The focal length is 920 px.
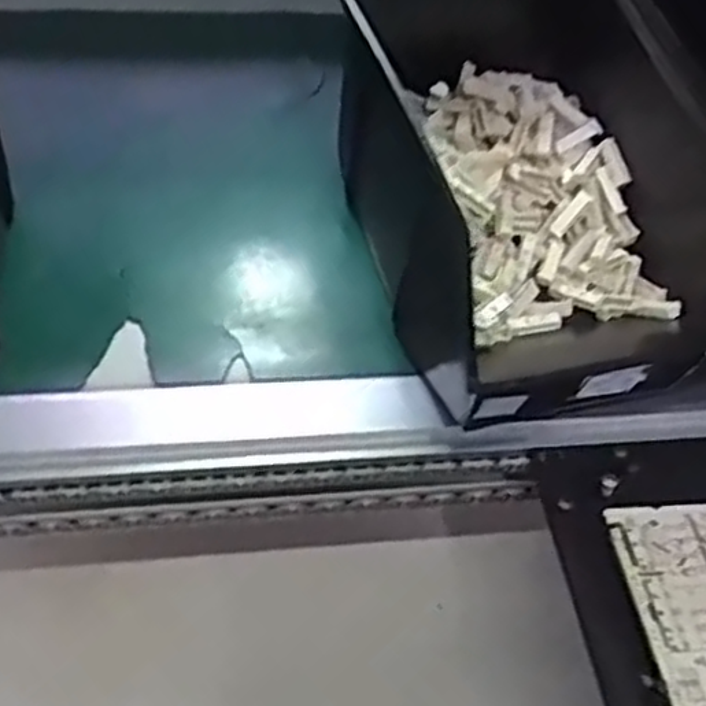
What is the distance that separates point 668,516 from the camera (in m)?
0.435

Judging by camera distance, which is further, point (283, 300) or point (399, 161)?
point (283, 300)

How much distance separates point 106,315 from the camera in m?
0.474

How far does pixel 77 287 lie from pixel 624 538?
30.1cm

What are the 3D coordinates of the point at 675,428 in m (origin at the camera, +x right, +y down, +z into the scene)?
(0.161, 0.038, 0.461)

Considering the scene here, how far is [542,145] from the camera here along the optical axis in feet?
1.681

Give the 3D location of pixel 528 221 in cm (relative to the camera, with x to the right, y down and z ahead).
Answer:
(9.7, -7.3, 50.8)

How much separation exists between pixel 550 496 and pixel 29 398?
0.248 metres

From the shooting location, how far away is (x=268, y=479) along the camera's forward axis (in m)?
0.434

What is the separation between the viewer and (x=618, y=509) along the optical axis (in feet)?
1.426

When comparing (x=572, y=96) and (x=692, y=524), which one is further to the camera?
(x=572, y=96)

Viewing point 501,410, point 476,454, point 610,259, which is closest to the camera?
point 501,410

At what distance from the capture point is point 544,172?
51.4cm

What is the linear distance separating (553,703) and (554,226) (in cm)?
25.0

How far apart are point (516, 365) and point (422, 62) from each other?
17.0cm

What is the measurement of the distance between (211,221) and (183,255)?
0.085 feet

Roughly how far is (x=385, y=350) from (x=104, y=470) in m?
0.151

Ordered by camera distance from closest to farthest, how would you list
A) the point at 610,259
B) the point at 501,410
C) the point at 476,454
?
the point at 501,410
the point at 476,454
the point at 610,259

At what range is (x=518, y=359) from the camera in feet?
1.545

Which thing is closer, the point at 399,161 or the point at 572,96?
the point at 399,161

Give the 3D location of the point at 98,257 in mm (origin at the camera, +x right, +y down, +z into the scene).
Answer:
(-135, -51, 485)

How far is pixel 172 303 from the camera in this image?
479 millimetres

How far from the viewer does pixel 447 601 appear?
502 mm
